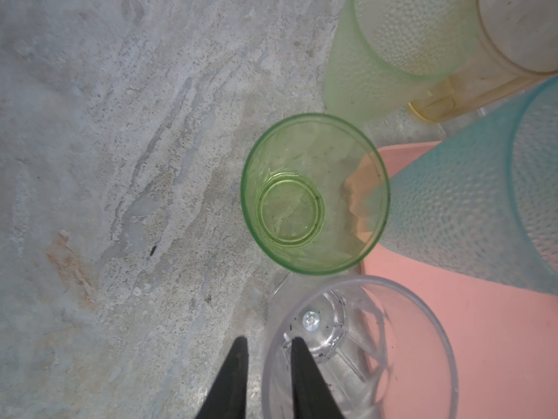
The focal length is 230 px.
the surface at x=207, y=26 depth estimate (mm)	199
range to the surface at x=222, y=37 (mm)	200
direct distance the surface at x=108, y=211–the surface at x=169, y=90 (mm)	101
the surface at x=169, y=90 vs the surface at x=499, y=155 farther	surface at x=169, y=90
